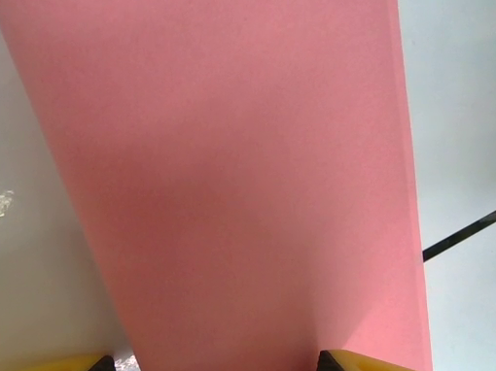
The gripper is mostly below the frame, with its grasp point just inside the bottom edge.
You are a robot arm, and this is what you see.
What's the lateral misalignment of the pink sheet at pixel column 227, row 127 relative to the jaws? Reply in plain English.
2 millimeters right to line up with the pink sheet at pixel column 227, row 127.
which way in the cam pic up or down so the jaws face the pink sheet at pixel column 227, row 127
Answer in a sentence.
Head up to aim at the pink sheet at pixel column 227, row 127.
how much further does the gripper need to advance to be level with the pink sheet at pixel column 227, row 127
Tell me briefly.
About 15 millimeters along the axis.
